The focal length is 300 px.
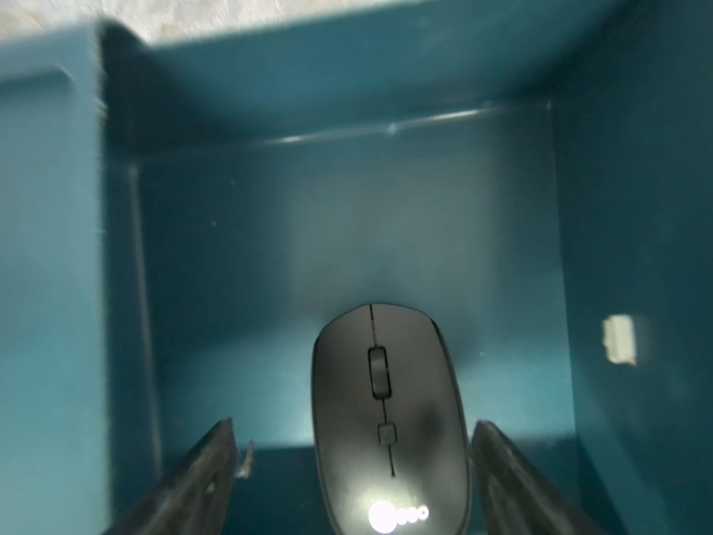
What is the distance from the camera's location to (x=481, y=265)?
0.456 feet

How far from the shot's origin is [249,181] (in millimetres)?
150

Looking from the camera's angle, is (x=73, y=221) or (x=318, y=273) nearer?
(x=73, y=221)

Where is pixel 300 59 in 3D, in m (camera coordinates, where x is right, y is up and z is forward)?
(-0.018, 0.063, 0.097)

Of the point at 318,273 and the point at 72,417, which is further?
the point at 318,273

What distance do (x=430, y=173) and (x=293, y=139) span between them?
68mm

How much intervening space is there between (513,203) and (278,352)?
13.2 centimetres

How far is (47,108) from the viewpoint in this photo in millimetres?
87

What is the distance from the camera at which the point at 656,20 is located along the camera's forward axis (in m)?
0.08

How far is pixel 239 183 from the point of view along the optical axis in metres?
0.15

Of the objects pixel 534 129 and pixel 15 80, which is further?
pixel 534 129

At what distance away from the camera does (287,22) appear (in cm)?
8.8

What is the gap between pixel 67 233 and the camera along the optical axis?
87 mm

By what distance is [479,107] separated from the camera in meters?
0.14

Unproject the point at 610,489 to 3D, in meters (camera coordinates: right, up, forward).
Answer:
(0.096, -0.078, 0.111)

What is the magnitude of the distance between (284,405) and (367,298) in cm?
6.7

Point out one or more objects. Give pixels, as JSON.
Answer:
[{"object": "pulled-out drawer", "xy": [646, 186]}]

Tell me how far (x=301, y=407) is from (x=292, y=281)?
0.194 ft
